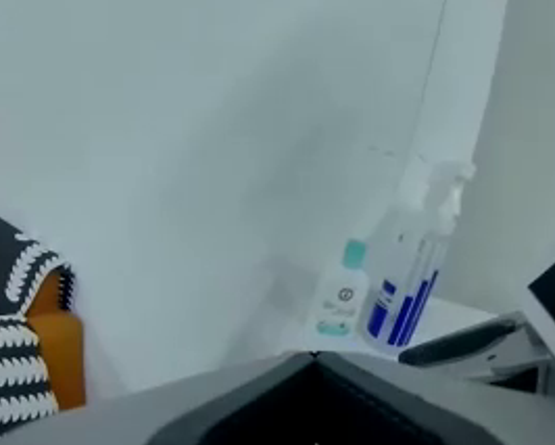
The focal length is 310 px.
(1) How far does the spot at pixel 395,209 lie from the point of view of this shot?
Solution: I'd say 17.3 inches.
(2) What depth would a depth sensor at the camera report for the spot at pixel 522,86?
Solution: Close to 19.1 inches.
(3) So how far is the spot at pixel 170,147 from the spot at pixel 453,159?
Solution: Around 17.9 inches.
(4) Say how far the spot at pixel 395,209 is from the spot at pixel 334,59.
Solution: I get 9.6 inches.
(5) Let me know the depth of the spot at pixel 449,299.
Solution: It's 22.9 inches away.
(6) In three-dimensional space, how far apart are the spot at pixel 522,86 and the spot at pixel 449,299?
Solution: 18.3 inches
(7) Okay, how far behind the spot at pixel 334,59 does the spot at pixel 80,318 sit?
Solution: It's 8.7 inches farther away.
